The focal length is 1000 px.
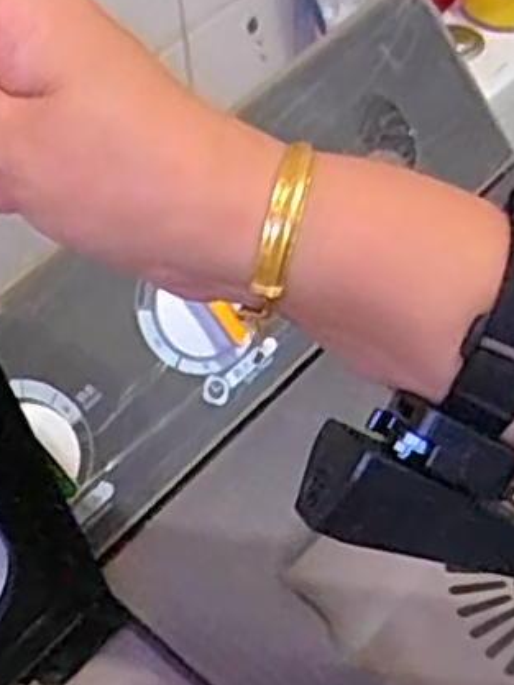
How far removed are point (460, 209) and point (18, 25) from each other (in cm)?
12.6

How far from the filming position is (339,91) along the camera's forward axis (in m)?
0.609

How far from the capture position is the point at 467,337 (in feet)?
0.895

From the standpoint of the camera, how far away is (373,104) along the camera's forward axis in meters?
0.618

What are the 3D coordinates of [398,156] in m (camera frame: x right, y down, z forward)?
(0.090, -0.117, 0.643)

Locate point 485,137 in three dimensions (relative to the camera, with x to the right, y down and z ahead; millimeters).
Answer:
(148, -132, 658)

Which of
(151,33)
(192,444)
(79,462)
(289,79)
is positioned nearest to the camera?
(79,462)

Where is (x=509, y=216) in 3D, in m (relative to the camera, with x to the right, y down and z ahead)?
(0.070, -0.035, 0.281)

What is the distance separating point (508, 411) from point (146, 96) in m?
0.130

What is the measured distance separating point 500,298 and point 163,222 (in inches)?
3.63

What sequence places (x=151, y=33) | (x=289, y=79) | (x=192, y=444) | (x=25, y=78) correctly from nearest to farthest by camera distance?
(x=25, y=78) → (x=192, y=444) → (x=289, y=79) → (x=151, y=33)

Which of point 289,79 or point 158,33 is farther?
point 158,33

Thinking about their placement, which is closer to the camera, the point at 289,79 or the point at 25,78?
the point at 25,78

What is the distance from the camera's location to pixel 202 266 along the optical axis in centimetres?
27.3

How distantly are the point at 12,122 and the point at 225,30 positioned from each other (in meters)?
0.791

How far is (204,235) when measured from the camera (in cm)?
26.7

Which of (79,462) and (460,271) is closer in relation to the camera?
(460,271)

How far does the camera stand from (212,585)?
21.45 inches

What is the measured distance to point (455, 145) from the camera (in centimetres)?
65.3

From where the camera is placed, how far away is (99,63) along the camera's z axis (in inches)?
10.27

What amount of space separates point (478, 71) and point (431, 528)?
97.1 cm

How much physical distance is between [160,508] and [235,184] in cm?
30.4

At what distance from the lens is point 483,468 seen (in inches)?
10.86
